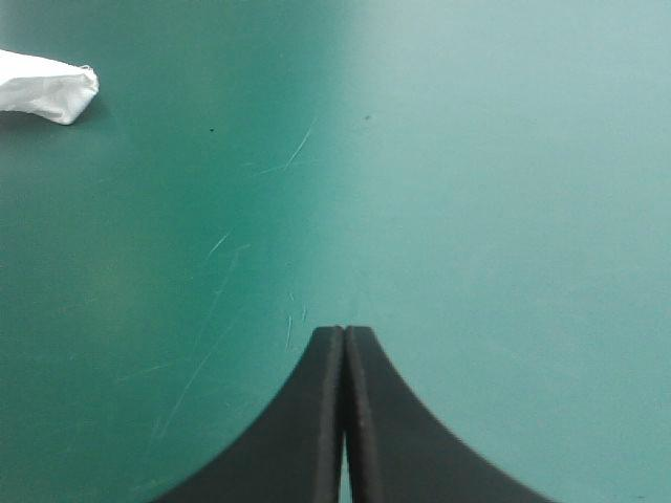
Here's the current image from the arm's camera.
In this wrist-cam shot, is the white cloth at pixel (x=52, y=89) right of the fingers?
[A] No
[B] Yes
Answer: [A] No
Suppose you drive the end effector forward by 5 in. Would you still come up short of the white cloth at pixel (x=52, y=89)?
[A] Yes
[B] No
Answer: [A] Yes
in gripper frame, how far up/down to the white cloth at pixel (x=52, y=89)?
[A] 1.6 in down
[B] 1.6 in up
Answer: [B] 1.6 in up
